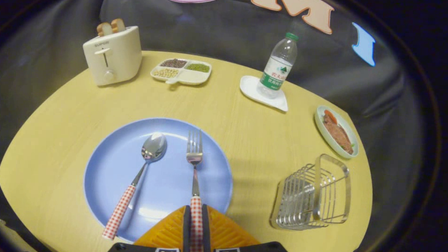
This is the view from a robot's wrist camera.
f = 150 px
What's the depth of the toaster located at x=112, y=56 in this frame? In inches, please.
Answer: Looks like 10.4 inches.
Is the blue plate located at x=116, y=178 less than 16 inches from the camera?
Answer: yes
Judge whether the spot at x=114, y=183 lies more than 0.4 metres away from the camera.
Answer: no
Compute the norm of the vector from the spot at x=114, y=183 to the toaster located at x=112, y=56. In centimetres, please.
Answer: Around 33.4 centimetres, point to point.
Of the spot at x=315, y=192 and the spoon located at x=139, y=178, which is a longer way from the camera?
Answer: The more distant is the spoon located at x=139, y=178.
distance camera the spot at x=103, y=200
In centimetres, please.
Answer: It's 14.0 centimetres away.
